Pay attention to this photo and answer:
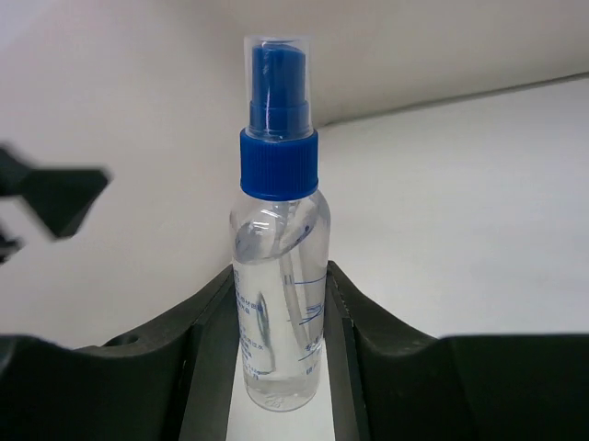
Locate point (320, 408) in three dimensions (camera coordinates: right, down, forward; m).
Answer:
(0.031, 0.237, 0.461)

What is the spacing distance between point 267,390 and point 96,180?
0.758 ft

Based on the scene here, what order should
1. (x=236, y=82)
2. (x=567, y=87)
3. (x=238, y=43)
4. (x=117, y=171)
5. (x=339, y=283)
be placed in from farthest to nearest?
(x=236, y=82), (x=238, y=43), (x=117, y=171), (x=567, y=87), (x=339, y=283)

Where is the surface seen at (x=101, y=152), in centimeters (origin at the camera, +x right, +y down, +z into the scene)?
(-37.7, -13.8, 70.0)

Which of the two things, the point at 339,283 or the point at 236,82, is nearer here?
the point at 339,283

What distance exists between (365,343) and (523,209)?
0.448 metres

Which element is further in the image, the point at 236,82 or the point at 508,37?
the point at 236,82

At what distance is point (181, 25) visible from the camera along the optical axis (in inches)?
31.25

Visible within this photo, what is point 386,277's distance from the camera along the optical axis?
1.675 feet

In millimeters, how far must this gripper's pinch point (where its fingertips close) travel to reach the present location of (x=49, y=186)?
234

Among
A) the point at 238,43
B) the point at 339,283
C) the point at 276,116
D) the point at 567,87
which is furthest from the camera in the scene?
the point at 238,43

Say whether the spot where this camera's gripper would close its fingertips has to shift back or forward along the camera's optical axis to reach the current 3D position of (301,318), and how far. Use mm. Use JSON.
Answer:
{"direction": "back", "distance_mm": 28}

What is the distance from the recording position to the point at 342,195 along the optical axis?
69.4 centimetres

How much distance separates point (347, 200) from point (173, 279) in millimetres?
413

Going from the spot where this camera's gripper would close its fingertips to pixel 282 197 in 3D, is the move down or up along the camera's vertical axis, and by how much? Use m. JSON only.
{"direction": "up", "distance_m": 0.027}

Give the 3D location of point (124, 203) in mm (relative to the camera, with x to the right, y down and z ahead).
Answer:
(-344, -39, 726)

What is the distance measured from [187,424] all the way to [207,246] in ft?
2.579

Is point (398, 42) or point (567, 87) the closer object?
point (567, 87)

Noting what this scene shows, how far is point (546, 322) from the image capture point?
349 millimetres

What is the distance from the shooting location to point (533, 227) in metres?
0.411

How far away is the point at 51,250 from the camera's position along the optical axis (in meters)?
0.651

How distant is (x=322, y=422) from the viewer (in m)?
0.447

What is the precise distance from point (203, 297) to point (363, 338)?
51 mm

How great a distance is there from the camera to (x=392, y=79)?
682 millimetres

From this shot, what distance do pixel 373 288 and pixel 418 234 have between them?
0.100m

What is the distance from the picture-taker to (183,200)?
80.1 cm

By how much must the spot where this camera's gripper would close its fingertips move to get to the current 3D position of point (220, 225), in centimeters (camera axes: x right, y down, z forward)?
(-17.3, -1.3, 70.7)
